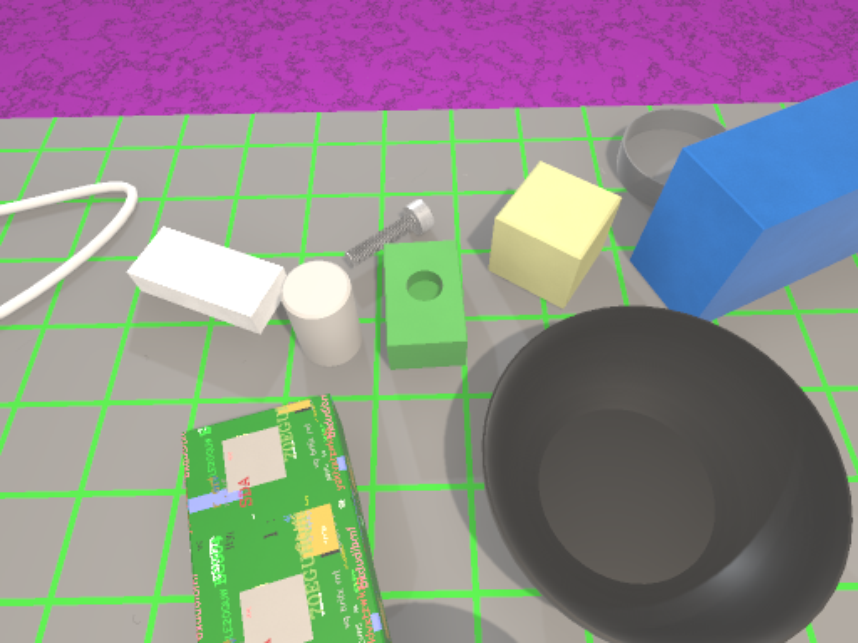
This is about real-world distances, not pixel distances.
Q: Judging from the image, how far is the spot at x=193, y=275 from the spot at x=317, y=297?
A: approx. 8.9 centimetres
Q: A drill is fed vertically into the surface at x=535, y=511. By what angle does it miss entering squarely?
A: approx. 37°
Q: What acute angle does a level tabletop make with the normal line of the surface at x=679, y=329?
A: approx. 8°
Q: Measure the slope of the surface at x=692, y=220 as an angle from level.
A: approx. 90°
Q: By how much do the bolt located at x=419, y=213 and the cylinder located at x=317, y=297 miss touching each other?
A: approx. 2.8 centimetres
